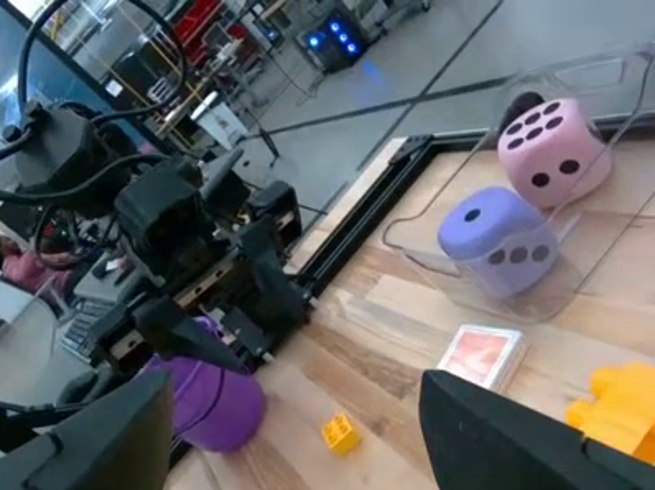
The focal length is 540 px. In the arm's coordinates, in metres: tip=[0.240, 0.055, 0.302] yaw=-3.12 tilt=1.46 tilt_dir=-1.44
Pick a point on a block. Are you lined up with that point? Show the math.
Block: at (649, 405)
Going straight down, the gripper lands: below the image
Offset right in the image ≈ 0.062 m
Offset up in the image ≈ 0.177 m
Image right, in the arm's axes = (cos(yaw), sin(yaw)) = (cos(-3.12), sin(-3.12)) = (-1.000, -0.022)
Image up, in the arm's axes = (-sin(yaw), cos(yaw)) = (0.022, -1.000)
Move = offset right * image right + offset up * image up = 0.062 * (-1.000, -0.022) + 0.177 * (0.022, -1.000) = (-0.058, -0.178) m
Goal = tip + move = (0.240, 0.055) + (-0.058, -0.178) = (0.182, -0.123) m
Length of the move = sqrt((-0.058)^2 + (-0.178)^2) = 0.187 m
Lined up (within 0.02 m)? 0.187 >= 0.02, so no
